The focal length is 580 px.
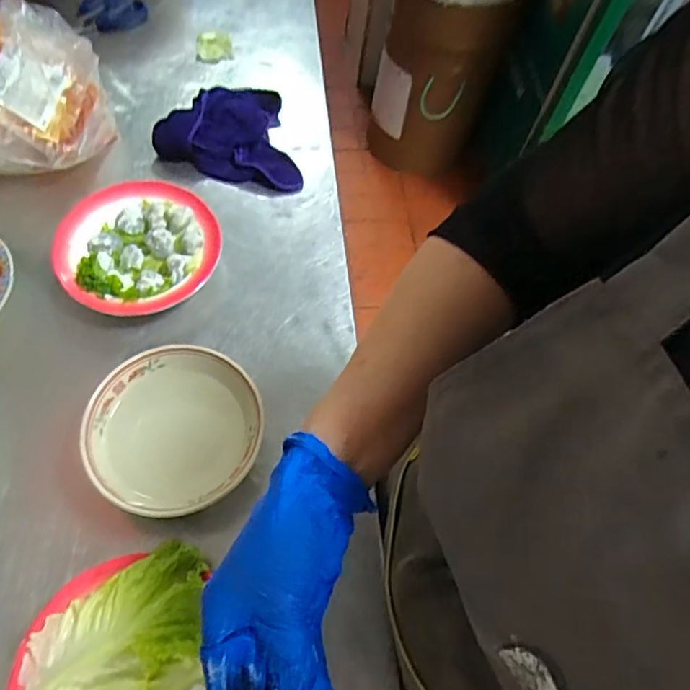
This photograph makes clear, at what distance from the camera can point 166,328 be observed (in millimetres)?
558

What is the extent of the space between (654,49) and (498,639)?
255 millimetres

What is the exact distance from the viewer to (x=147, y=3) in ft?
2.58

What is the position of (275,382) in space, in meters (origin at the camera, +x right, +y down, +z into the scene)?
(-0.068, 0.036, 0.557)

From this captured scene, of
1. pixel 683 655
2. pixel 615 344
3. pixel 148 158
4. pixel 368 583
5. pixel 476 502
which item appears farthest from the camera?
pixel 148 158

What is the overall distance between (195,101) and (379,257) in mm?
843

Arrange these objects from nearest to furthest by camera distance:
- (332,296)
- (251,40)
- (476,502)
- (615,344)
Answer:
1. (615,344)
2. (476,502)
3. (332,296)
4. (251,40)

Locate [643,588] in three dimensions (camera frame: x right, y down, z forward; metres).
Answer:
(0.094, 0.077, 0.196)

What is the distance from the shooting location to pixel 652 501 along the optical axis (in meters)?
0.20

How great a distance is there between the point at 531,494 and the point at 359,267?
1.26 m

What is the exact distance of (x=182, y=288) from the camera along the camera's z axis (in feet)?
1.86

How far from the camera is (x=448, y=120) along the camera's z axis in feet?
5.06

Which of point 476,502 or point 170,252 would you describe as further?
point 170,252

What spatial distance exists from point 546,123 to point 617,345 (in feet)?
4.26

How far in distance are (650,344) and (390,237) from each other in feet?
4.50

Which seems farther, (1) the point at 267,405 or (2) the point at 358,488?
(1) the point at 267,405

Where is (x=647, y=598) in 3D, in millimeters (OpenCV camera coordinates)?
(95, 80, 194)

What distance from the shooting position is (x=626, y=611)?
0.652ft

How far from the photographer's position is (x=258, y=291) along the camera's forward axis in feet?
1.94

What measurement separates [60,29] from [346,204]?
1.07 m

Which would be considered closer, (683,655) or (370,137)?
(683,655)

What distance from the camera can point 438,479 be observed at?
0.870 ft

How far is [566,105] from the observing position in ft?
4.33
